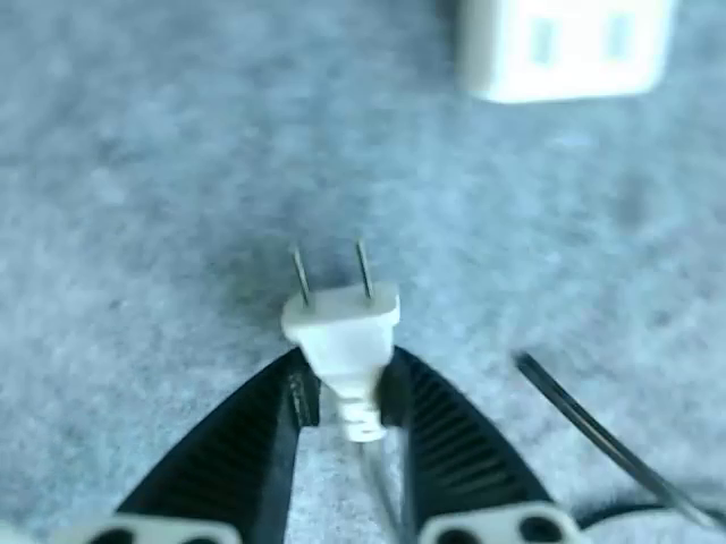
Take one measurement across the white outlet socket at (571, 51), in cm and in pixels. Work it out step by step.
Actual size ≈ 4.1 cm
Edges: (457, 51), (668, 51)
Size in pixels = 668 − 457 = 211 px
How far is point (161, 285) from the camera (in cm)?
11.2
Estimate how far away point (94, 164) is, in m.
0.10
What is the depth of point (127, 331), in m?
0.12
